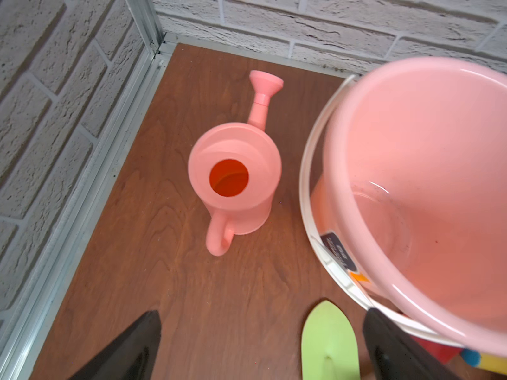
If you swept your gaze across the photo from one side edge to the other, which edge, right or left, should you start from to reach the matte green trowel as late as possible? left
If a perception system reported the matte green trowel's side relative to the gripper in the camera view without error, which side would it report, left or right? right
